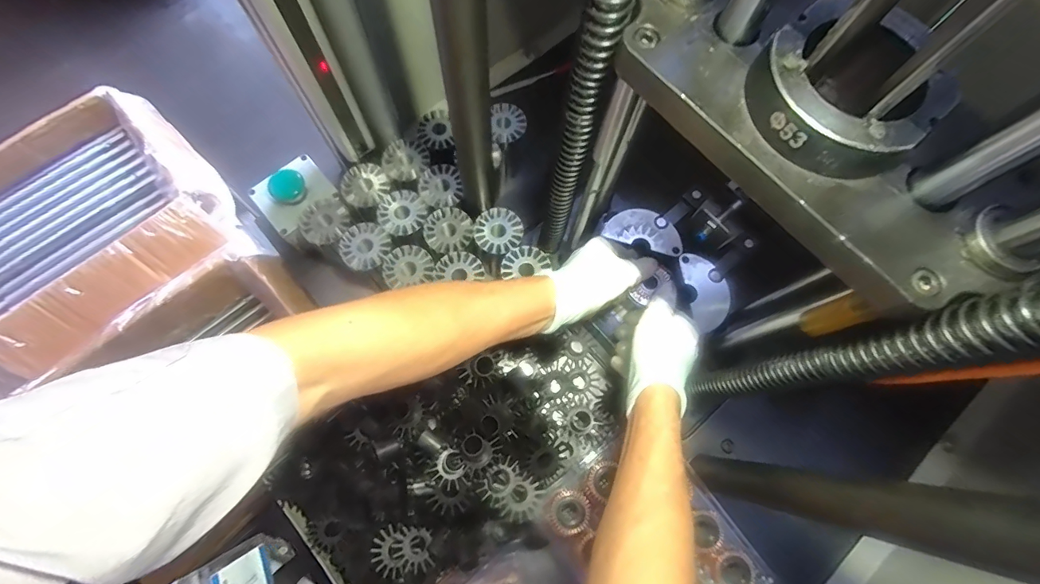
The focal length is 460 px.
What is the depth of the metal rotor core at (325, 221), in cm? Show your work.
Opposite edges: (306, 240), (343, 203)
Real span ~ 5.7 cm
Apparent span = sqrt((343 - 306)**2 + (240 - 203)**2) = 52 px
Depth = focal length * real span / apparent span = 460 * 5.7 / 52 = 50.4 cm
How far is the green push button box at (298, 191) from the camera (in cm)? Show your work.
Opposite edges: (264, 216), (320, 170)
Real span ~ 8.1 cm
Apparent span = sqrt((320 - 264)**2 + (216 - 170)**2) = 72 px
Depth = focal length * real span / apparent span = 460 * 8.1 / 72 = 51.8 cm
